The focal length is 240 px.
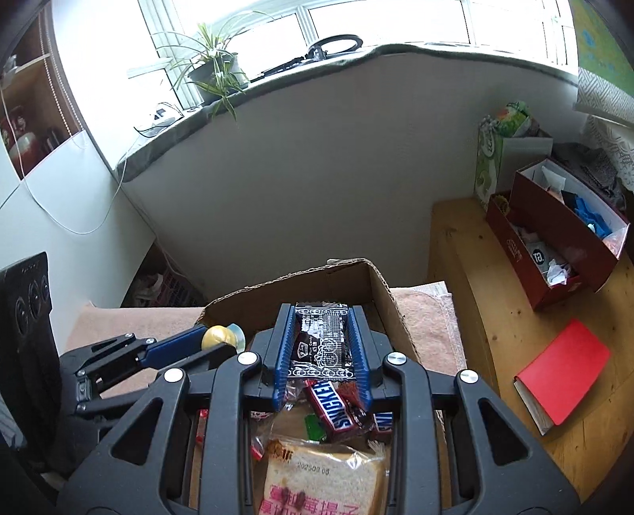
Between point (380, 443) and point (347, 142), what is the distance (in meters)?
0.584

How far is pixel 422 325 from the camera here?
0.657 ft

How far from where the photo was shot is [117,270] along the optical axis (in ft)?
1.970

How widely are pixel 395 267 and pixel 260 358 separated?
862 mm

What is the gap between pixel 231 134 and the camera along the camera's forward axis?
20.97 inches

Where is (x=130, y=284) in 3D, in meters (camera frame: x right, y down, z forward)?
(-0.644, 0.116, 0.649)

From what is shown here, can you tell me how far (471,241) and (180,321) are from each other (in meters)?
0.641

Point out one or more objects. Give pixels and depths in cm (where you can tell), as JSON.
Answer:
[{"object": "cardboard box", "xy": [390, 305], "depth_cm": 16.4}, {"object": "wooden table", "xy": [495, 317], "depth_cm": 39.0}, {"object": "sliced bread pack", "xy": [325, 475]}, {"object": "green carton", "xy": [491, 166], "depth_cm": 48.0}, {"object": "black-and-white snack packet", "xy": [323, 343], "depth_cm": 11.0}, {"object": "red book", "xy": [563, 372]}]

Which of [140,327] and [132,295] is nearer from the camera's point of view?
[140,327]

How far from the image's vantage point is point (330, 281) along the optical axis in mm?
207

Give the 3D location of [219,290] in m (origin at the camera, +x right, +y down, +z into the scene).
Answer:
(-0.442, 0.181, 1.021)

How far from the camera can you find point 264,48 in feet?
2.989

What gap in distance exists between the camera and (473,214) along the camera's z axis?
591 millimetres

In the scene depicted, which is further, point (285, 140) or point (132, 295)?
point (132, 295)

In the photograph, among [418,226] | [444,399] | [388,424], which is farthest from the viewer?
[418,226]

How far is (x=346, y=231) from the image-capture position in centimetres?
75.9

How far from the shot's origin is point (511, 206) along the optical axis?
17.29 inches

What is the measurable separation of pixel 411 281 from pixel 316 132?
2.272 ft
